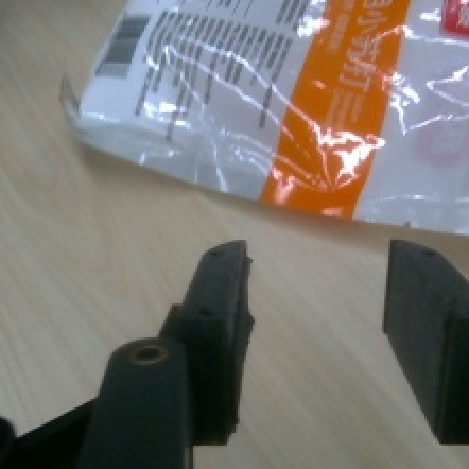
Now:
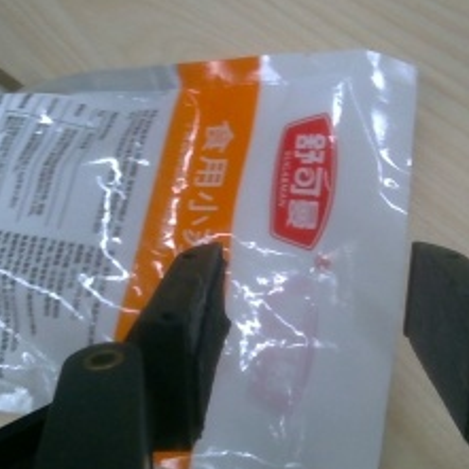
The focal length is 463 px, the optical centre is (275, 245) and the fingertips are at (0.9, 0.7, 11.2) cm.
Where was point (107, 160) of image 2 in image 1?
out of view
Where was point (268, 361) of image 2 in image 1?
[434, 131]
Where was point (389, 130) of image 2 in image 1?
out of view
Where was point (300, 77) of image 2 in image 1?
out of view
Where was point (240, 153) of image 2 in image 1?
out of view
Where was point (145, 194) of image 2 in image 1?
out of view
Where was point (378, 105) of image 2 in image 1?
out of view
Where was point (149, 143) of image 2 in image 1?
out of view
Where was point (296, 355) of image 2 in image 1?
[463, 123]
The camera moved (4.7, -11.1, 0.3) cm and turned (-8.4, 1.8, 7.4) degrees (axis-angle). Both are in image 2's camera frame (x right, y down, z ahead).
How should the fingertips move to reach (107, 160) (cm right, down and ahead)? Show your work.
Match in image 1: out of view, so can't triangulate
Estimated depth ≈ 17.5 cm
Right of the camera = (x − centre x) × depth / focal length = (107 − 275) × 17.5 / 463 = -6.3 cm
Down from the camera = (y − centre y) × depth / focal length = (160 − 245) × 17.5 / 463 = -3.2 cm
Offset = (right, down, depth) − fingertips = (-6.3, -3.2, 17.5) − (0.9, 0.7, 11.2) = (-7.2, -3.9, 6.3) cm
Between the fingers? no
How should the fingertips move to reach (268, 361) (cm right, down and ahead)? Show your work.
Match in image 1: (434, 131)
Lens distortion: small
Corrected for the turn = (434, 131) rotated by (8.4, -1.8, -7.4) degrees = (405, 38)
Shift in y = 38 − 361 = -323 px
Pixels from centre = 38 − 245 = -207 px
Depth = (focal length × move down − pixels from centre × move ahead) / shift = (463 × (-11.1) − (-207) × 0.3) / (-323) = (-5139.3 − (-62.1)) / (-323) = -5077.2 / (-323) = 15.7 cm
Right of the camera = (x − centre x) × depth / focal length = (268 − 275) × 15.7 / 463 = -0.2 cm
Down from the camera = (y − centre y) × depth / focal length = (361 − 245) × 15.7 / 463 = 3.9 cm
Offset = (right, down, depth) − fingertips = (-0.2, 3.9, 15.7) − (0.9, 0.7, 11.2) = (-1.1, 3.2, 4.5) cm
Between the fingers? no
